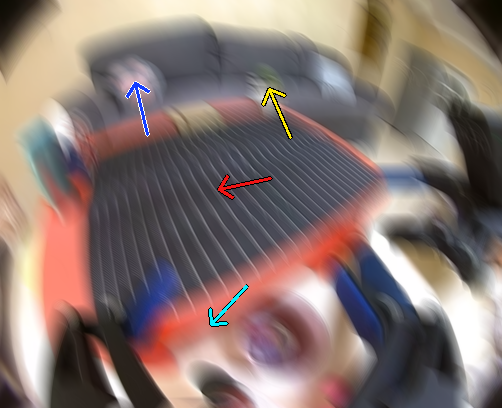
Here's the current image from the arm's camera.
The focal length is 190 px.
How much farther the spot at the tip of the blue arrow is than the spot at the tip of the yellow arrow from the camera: 6in.
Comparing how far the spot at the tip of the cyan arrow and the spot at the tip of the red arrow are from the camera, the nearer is the spot at the tip of the cyan arrow.
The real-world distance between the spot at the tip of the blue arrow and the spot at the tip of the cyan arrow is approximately 42in.
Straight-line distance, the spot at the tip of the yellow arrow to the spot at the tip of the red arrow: 17in.
